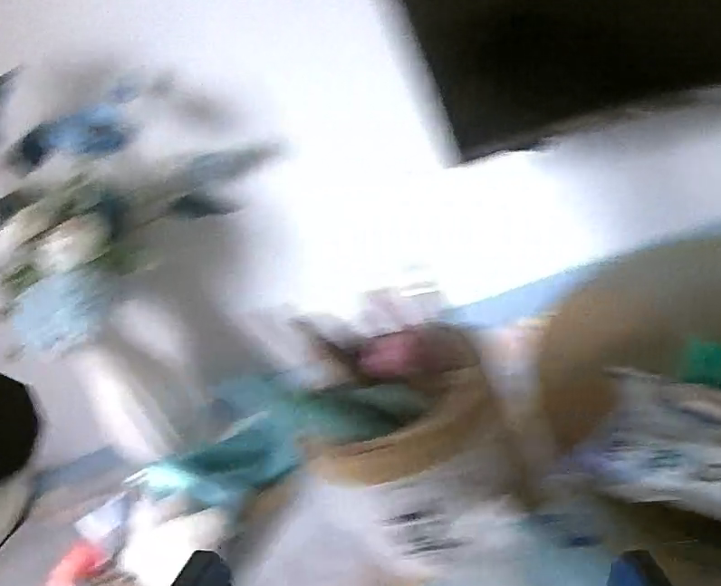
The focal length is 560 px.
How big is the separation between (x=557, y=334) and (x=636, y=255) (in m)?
0.090

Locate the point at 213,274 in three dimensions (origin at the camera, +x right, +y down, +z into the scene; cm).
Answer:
(-14.7, -2.1, 54.6)

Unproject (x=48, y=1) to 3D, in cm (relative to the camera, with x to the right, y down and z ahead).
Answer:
(-29.6, -28.9, 41.6)

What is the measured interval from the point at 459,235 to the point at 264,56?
24.6cm

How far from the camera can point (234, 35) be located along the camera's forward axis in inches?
17.52

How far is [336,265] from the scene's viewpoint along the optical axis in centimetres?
54.0

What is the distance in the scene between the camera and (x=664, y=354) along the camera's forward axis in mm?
328

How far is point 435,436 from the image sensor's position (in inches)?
8.43

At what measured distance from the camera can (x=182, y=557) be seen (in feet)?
1.075

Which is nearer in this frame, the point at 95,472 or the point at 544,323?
the point at 544,323

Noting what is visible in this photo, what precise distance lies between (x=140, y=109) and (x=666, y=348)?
477 millimetres

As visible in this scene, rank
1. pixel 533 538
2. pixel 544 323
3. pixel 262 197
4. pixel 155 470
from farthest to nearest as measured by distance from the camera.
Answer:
1. pixel 262 197
2. pixel 155 470
3. pixel 544 323
4. pixel 533 538

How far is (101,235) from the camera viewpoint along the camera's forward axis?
432 millimetres

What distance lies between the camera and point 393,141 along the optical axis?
48.8 centimetres

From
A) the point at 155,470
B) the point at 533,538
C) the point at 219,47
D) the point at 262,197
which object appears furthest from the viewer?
the point at 262,197

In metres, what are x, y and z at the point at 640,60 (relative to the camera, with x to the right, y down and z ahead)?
(0.201, -0.185, 0.357)

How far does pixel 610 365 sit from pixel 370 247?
26.7 cm

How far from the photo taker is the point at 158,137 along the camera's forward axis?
1.589ft

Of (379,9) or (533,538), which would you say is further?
(379,9)

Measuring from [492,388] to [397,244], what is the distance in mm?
306

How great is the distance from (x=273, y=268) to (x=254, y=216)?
0.056 m

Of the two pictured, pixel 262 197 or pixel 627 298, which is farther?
pixel 262 197

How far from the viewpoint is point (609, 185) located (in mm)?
493
